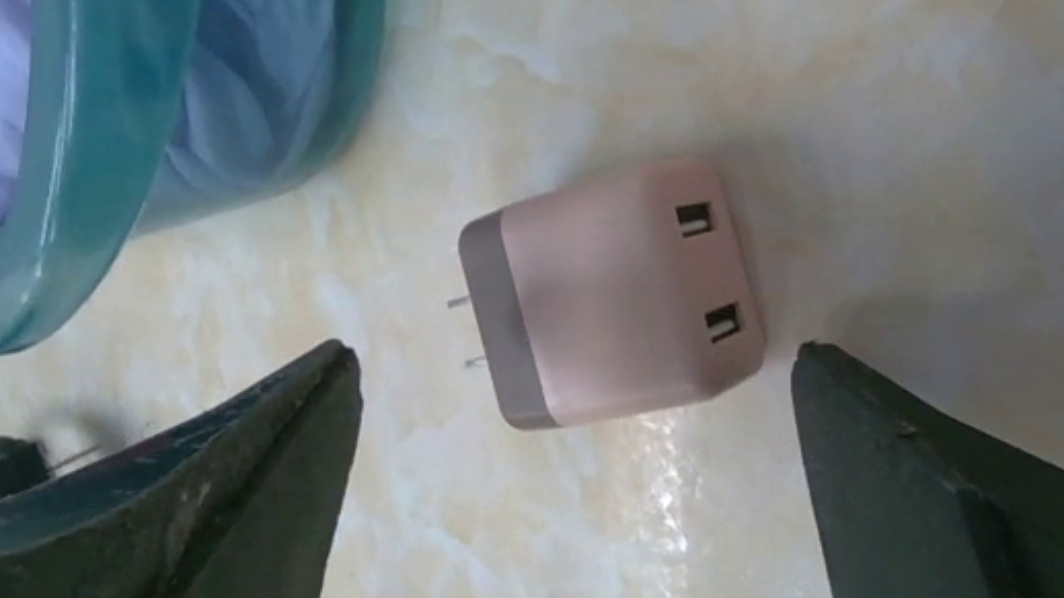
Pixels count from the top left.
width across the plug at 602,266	0.050 m
